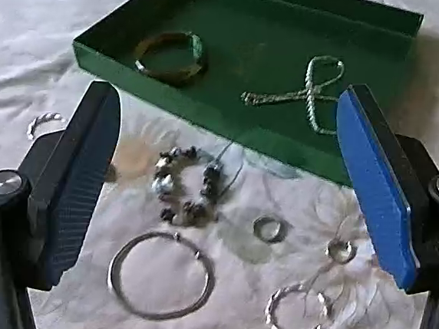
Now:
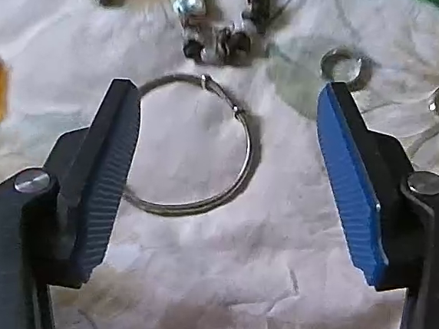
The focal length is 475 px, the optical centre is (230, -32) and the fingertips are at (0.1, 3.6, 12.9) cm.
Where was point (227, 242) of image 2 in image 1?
out of view
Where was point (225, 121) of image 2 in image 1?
[190, 263]
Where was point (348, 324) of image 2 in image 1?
out of view
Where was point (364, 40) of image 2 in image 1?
[283, 209]
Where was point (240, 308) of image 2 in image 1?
out of view
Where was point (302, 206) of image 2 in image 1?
[242, 313]
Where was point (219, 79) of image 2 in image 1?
[185, 235]
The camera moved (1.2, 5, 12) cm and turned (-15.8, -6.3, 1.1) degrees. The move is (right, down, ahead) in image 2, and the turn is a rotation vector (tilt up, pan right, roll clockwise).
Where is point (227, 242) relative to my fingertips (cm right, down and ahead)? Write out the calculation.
In image 1: out of view, so can't triangulate
Depth by eye: about 16.3 cm
Right of the camera: about -0.1 cm
Down from the camera: about 10.7 cm
Offset = (right, down, depth) - fingertips = (-0.1, 10.7, 16.3) - (0.1, 3.6, 12.9) = (-0.2, 7.1, 3.4) cm
Between the fingers? no
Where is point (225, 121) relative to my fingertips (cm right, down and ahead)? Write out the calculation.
In image 1: (190, 263)
Lens distortion: too large to triangulate
Depth by eye: about 20.4 cm
Right of the camera: about -0.2 cm
Down from the camera: about 6.9 cm
Offset = (right, down, depth) - fingertips = (-0.2, 6.9, 20.4) - (0.1, 3.6, 12.9) = (-0.3, 3.3, 7.5) cm
Between the fingers? no
